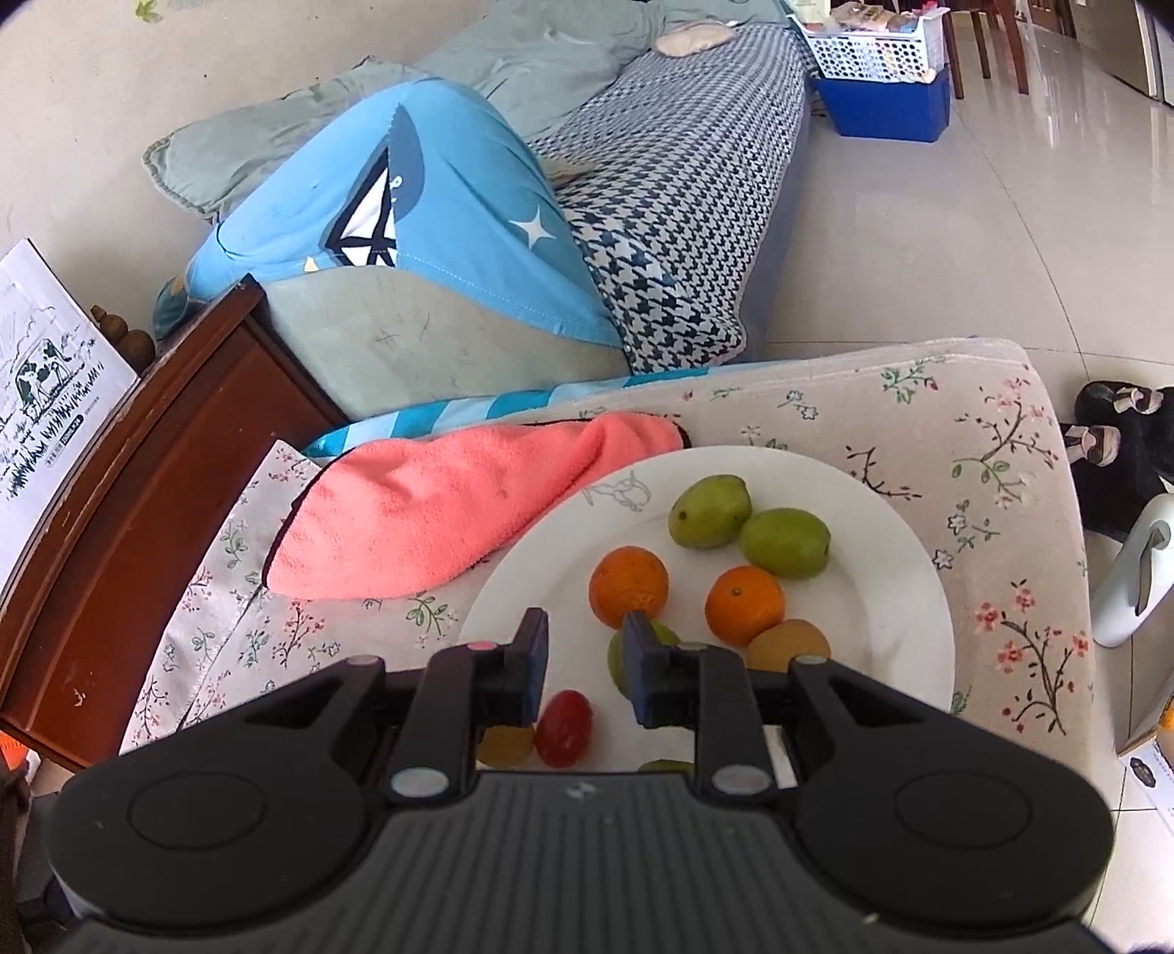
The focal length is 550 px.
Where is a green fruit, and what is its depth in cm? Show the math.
Location: (711, 511)
Opposite edges: (669, 520), (750, 503)
Apparent size = sqrt((750 - 669)^2 + (520 - 503)^2) = 83 px
Physical size: about 3.4 cm
Distance = focal length * physical size / apparent size = 550 * 3.4 / 83 = 22.5 cm
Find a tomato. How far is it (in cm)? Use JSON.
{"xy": [564, 726], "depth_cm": 18.6}
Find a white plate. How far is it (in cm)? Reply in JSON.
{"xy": [878, 601], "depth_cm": 17.7}
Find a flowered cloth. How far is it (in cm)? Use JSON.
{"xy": [947, 428], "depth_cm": 21.4}
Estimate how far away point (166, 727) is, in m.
0.316
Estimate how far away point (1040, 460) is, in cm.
18.2
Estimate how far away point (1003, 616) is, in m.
0.156
